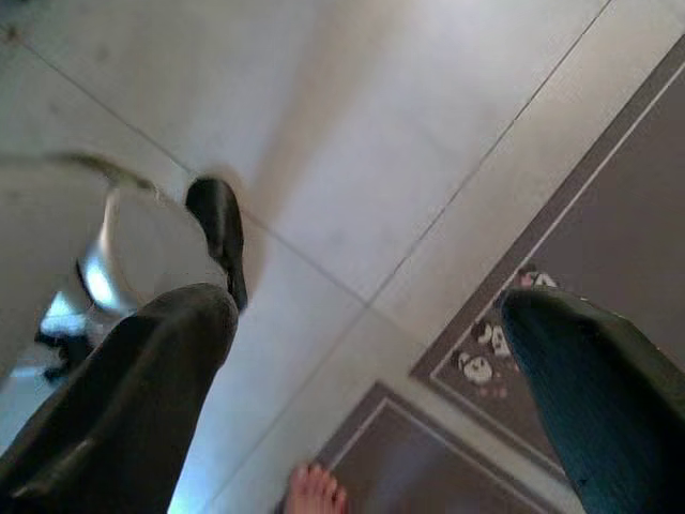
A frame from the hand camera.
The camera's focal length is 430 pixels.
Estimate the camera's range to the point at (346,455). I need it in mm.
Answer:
Approximately 629 mm
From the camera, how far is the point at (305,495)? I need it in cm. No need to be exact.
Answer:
Approximately 62 cm
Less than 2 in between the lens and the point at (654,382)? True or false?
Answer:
False
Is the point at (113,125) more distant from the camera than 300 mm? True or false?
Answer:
True
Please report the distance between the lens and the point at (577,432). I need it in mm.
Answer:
Approximately 76 mm
